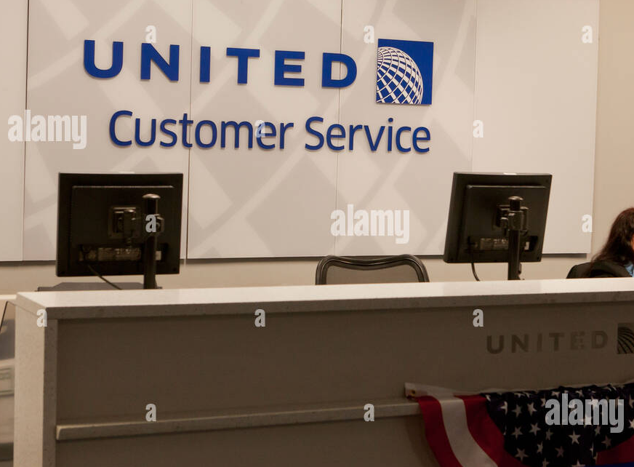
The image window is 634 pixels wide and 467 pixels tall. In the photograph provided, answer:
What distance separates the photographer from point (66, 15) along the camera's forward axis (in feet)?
16.1

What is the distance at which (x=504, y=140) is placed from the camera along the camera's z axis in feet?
18.8

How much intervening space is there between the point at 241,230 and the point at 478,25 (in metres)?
1.72

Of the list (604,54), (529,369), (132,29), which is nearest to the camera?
(529,369)

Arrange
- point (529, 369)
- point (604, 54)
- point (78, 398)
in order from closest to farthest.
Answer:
point (78, 398) → point (529, 369) → point (604, 54)

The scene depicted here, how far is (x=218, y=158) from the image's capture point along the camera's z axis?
5205 millimetres

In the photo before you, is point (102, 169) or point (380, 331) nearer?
point (380, 331)

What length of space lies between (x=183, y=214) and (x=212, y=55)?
0.78m

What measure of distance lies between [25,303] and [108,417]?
33cm

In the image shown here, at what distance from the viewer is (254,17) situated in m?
5.23

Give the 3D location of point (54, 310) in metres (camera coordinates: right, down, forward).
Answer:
(-0.59, 0.17, 2.38)

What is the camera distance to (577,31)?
19.2ft

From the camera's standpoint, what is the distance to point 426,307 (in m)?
2.71

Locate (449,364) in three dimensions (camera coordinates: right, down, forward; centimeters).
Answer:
(35, 35, 276)

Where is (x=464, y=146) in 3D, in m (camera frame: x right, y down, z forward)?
(0.80, -0.47, 5.67)

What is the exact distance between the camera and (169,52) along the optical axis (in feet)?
16.7

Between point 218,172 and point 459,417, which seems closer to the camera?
point 459,417

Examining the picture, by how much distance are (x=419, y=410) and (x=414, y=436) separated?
8cm

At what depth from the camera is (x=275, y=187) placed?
5.31 meters

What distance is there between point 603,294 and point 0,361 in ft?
5.57

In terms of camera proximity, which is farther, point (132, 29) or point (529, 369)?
point (132, 29)

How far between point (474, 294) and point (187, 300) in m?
0.77

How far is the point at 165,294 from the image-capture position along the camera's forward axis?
2.60 metres
